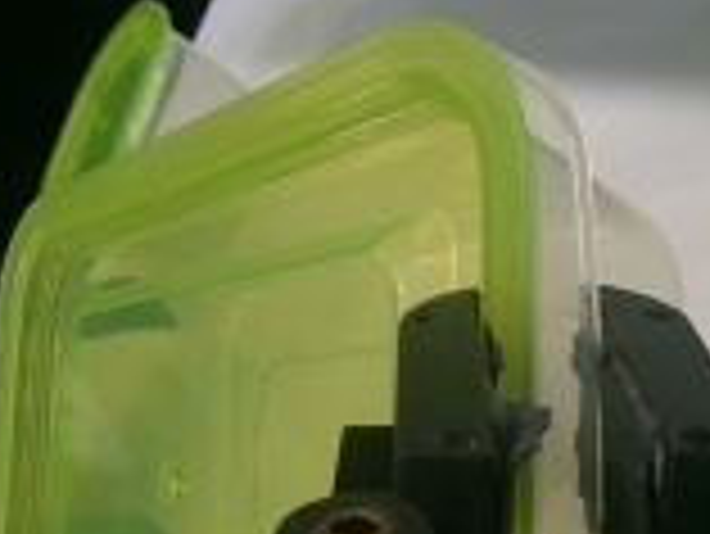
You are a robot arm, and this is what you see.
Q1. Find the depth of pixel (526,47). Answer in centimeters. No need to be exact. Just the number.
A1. 27

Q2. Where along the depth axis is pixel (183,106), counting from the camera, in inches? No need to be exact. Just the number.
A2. 15

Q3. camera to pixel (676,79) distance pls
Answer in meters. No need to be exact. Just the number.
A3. 0.22

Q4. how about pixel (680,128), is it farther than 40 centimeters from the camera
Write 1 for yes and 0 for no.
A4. 0

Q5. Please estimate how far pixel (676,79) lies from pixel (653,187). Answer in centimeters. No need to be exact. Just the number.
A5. 3

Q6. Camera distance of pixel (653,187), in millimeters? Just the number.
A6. 213

